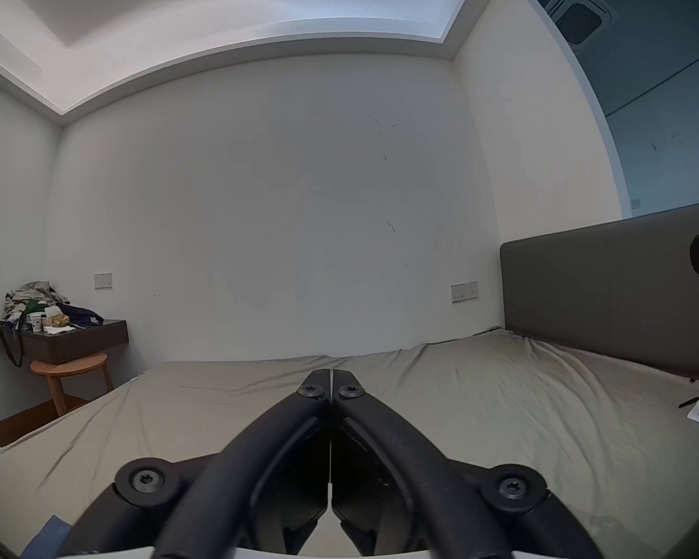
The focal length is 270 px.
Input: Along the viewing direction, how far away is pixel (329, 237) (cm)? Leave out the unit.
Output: 134.5
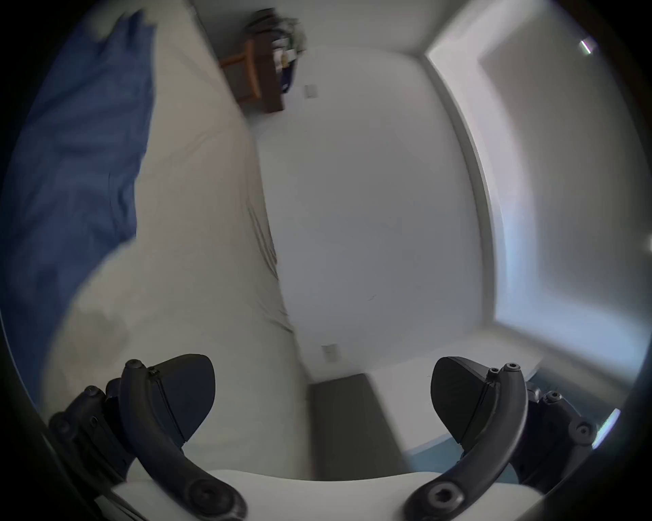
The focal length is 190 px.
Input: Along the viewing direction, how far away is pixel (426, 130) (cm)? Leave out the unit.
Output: 133.1
